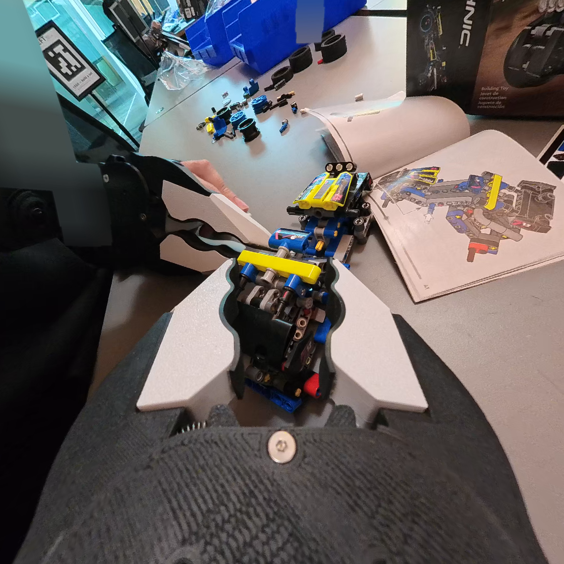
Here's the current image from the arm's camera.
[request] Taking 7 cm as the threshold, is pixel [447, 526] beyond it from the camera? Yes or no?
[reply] no
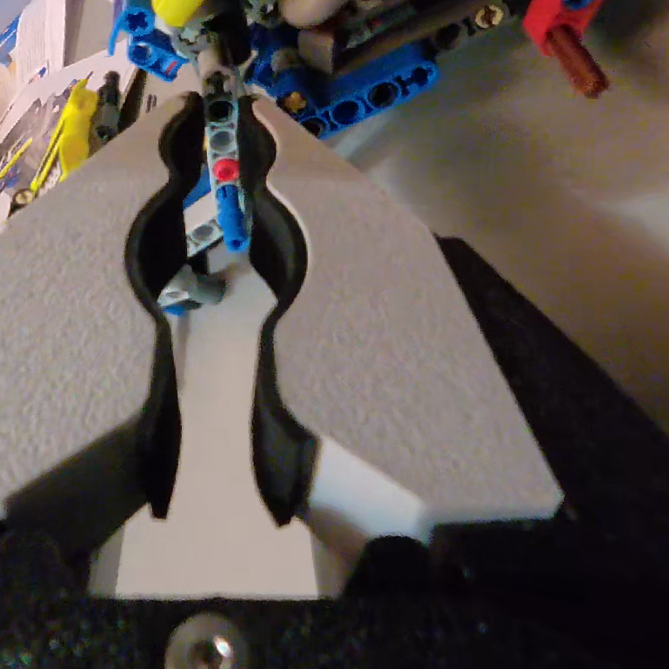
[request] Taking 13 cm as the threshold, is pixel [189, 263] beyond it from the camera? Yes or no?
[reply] yes
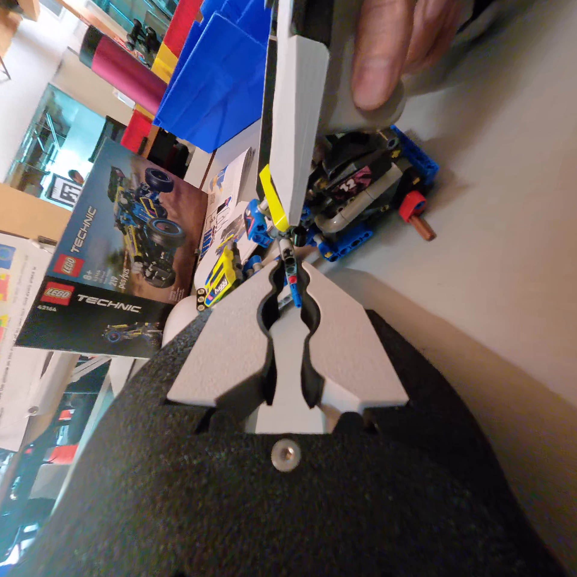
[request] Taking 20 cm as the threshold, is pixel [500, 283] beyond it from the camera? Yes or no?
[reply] no
